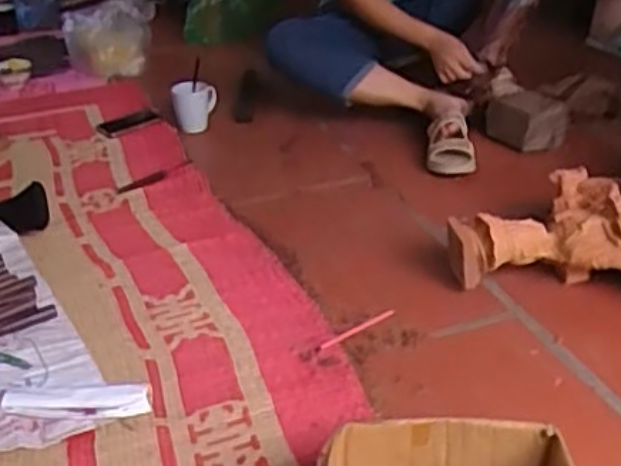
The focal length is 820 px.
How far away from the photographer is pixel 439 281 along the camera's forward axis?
1341mm

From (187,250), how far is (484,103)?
716 millimetres

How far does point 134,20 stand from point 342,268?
3.178ft

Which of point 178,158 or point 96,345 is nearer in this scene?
point 96,345

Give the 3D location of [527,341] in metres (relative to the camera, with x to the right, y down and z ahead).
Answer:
(0.301, 0.151, 1.181)

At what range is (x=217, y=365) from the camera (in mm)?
1149

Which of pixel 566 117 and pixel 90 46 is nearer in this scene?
pixel 566 117

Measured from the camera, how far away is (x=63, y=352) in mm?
1157

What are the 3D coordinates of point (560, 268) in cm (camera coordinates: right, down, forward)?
(36.9, 5.2, 125.7)

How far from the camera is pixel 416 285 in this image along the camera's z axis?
133.1cm

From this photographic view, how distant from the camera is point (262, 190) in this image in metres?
1.577

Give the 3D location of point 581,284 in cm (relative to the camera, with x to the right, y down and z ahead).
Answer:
(40.4, 7.6, 127.3)

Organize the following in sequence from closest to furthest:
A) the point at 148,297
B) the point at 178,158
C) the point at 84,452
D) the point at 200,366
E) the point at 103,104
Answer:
the point at 84,452
the point at 200,366
the point at 148,297
the point at 178,158
the point at 103,104

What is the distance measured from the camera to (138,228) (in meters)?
1.419

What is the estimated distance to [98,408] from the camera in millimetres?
1059

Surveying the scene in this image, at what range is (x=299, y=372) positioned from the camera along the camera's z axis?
1.123 meters

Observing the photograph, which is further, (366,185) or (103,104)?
(103,104)

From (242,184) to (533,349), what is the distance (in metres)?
0.657

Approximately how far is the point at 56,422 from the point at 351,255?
0.573m

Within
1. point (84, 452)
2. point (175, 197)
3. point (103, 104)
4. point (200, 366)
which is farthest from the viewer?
point (103, 104)

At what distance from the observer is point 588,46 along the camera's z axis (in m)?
2.089

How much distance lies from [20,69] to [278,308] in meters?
1.017

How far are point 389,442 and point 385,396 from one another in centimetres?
24.9
